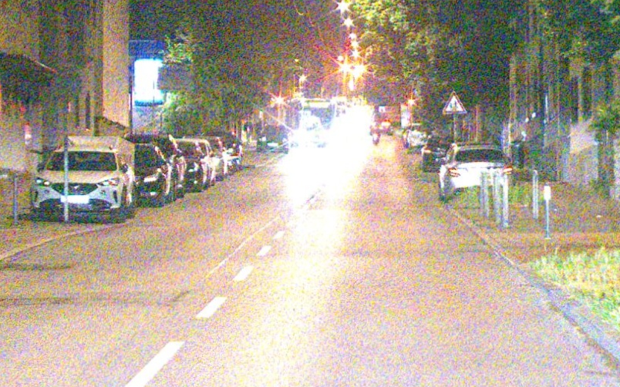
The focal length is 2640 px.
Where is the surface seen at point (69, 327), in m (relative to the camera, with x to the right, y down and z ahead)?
(-1.97, 1.09, 21.76)

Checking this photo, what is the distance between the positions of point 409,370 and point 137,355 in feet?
8.00

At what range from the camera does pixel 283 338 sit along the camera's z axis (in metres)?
20.6

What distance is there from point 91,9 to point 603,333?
188ft

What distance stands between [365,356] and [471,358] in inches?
29.6

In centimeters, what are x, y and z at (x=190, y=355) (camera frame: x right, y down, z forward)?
(-86, 115, 1896)

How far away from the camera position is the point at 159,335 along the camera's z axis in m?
20.7

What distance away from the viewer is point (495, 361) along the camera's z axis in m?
18.3

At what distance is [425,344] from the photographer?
19867 mm

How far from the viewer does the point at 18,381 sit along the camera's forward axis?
17185mm

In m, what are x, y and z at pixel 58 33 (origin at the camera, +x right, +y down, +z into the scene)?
(-6.66, -4.22, 70.32)

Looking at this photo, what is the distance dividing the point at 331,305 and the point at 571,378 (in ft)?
26.4

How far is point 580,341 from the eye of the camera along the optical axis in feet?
66.4

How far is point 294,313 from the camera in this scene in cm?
2364

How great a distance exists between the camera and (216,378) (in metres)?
17.0

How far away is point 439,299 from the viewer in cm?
2578
